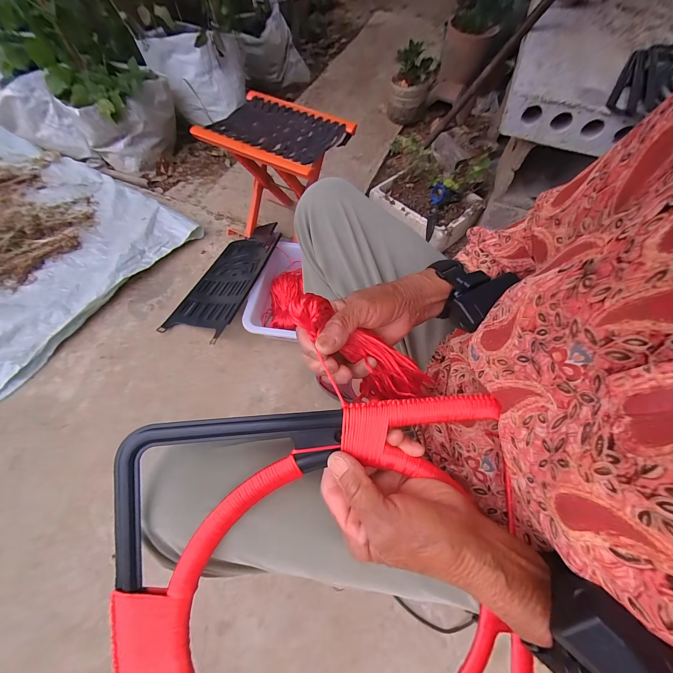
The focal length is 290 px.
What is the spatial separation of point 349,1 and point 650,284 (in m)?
2.857

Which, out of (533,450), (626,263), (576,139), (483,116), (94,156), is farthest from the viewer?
(483,116)

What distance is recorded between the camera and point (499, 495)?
0.256 m

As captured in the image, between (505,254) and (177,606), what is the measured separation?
1.363 ft

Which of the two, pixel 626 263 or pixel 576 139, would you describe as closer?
pixel 626 263

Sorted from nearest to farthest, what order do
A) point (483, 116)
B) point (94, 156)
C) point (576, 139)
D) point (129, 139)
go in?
point (576, 139), point (129, 139), point (94, 156), point (483, 116)

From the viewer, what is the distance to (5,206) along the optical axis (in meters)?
0.992

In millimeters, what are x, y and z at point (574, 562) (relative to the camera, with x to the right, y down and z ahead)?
(135, 128, 162)

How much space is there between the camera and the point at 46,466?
1.976 ft

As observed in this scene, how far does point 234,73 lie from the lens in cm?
124.3

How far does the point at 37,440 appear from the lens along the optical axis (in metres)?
0.625

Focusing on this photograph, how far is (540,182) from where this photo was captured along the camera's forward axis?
818 mm

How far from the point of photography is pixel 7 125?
1086 millimetres

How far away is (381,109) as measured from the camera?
4.339ft

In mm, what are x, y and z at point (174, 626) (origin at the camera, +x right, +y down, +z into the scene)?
(-117, 210, 207)

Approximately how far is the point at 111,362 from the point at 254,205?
0.613 meters

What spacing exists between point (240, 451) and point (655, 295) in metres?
0.280

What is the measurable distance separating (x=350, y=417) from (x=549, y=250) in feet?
0.798

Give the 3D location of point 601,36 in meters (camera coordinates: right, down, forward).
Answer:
(0.678, -0.767, 0.732)

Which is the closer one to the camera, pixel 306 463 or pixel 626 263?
pixel 626 263

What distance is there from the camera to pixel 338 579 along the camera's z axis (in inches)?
9.54

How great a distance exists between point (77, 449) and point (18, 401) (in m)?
0.210

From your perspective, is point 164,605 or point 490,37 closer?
point 164,605
